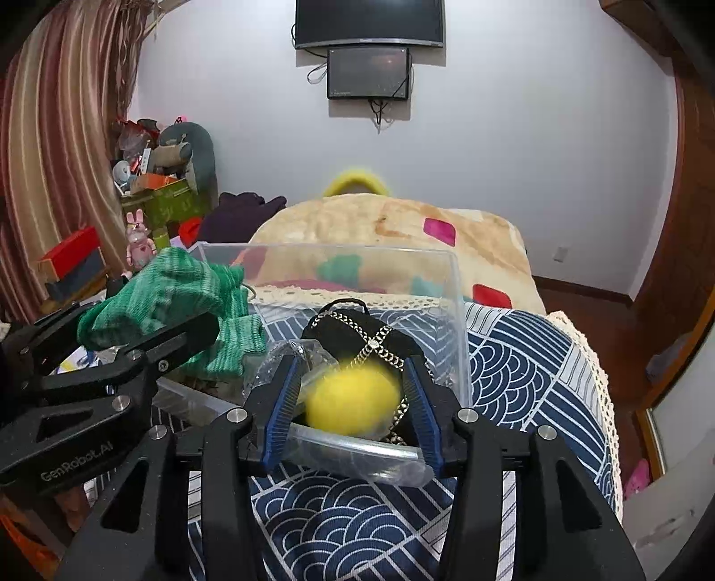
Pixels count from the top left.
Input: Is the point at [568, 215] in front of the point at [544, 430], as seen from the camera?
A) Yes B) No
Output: B
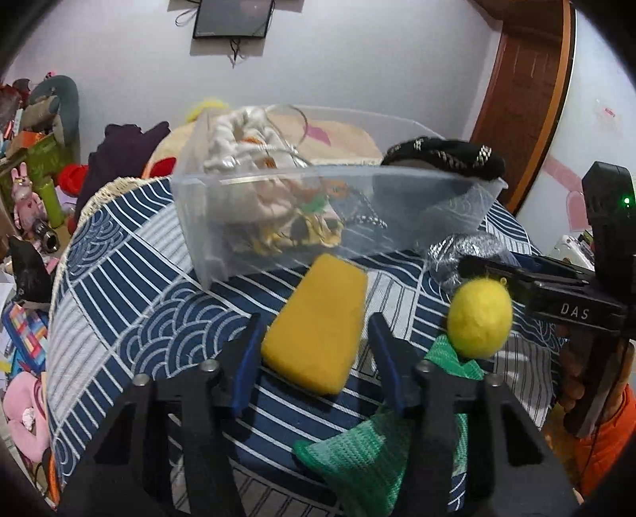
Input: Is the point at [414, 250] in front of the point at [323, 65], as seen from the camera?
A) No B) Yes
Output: B
